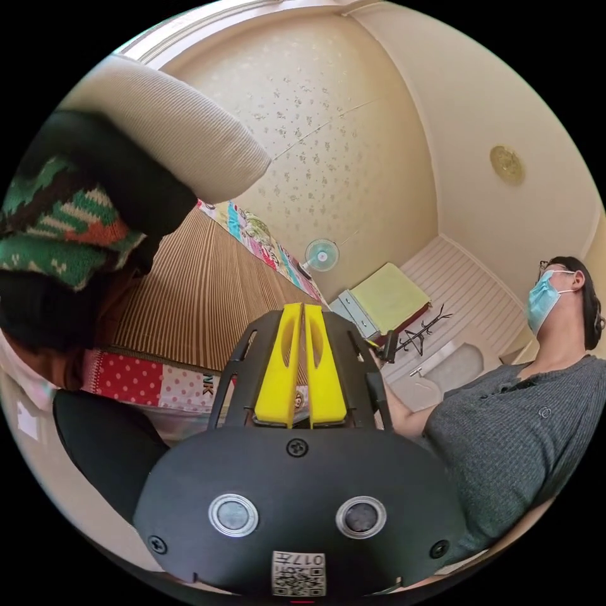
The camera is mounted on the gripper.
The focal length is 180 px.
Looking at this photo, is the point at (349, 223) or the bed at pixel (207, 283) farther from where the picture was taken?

point at (349, 223)

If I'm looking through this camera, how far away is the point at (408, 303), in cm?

299.8

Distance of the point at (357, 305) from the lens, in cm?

331.9

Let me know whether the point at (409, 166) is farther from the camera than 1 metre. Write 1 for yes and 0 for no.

1

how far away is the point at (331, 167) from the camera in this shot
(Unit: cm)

181.1

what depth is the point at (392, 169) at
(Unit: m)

2.006

